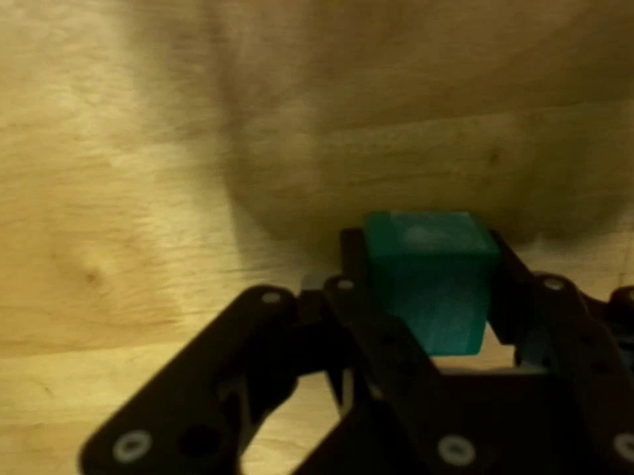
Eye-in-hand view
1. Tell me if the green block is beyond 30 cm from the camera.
No
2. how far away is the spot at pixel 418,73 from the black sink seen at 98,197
The camera can't see the black sink from here.
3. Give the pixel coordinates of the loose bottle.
I can't tell, because I don't see any loose bottle.
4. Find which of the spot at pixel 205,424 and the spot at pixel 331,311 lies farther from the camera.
The spot at pixel 331,311
